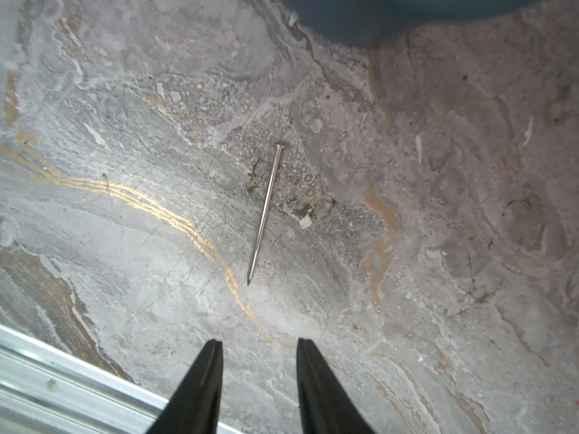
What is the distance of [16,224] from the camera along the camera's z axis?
111mm

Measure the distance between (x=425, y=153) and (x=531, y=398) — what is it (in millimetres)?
188

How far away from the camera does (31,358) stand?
0.133 m

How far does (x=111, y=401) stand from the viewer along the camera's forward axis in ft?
0.487

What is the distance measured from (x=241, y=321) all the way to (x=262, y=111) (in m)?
0.110

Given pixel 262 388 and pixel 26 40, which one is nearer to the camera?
pixel 26 40

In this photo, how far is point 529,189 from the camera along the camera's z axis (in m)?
0.143

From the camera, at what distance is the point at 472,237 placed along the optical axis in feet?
0.481

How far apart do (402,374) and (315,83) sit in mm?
175

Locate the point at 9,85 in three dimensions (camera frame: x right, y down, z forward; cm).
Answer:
(-12.5, -5.5, 9.6)

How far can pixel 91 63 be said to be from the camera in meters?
0.098

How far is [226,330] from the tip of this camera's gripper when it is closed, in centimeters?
5.8

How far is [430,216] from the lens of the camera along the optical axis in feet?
0.458

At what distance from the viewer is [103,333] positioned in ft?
0.441

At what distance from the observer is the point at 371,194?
13.2 cm

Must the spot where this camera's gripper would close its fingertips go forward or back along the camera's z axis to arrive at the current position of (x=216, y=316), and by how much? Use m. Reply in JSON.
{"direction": "forward", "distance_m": 0.045}

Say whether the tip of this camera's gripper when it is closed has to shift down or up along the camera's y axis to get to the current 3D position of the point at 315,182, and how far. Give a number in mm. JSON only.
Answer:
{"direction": "up", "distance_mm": 67}

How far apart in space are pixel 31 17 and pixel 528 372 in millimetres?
332

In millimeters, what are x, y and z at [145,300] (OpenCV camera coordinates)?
(-83, 44, 132)

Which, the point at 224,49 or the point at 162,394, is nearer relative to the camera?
the point at 224,49

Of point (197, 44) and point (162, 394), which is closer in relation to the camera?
point (197, 44)

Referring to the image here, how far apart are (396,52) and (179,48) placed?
0.319 feet

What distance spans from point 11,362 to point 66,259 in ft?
0.263

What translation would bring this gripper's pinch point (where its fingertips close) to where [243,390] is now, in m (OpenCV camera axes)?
(-0.022, 0.056, 0.063)

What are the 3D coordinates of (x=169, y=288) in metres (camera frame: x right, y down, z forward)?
(-0.069, 0.038, 0.132)
